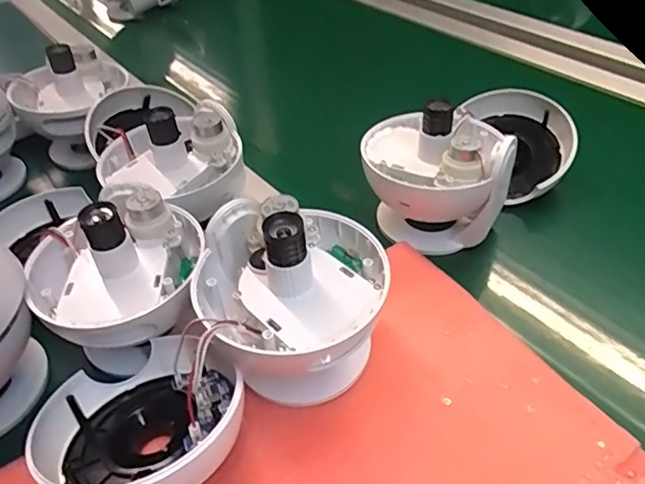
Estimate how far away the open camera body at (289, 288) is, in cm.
33.8
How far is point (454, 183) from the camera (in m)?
0.425
